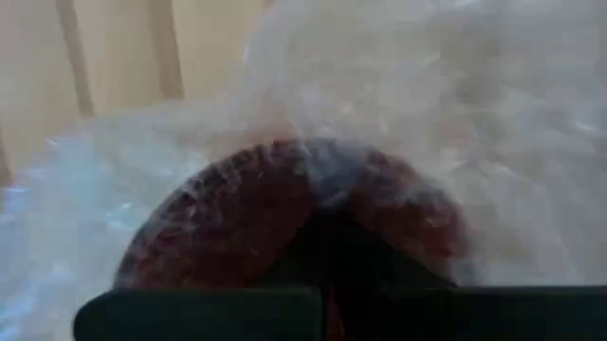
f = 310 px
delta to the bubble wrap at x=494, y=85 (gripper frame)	right 3.4 in / up 1.7 in / forward 2.5 in
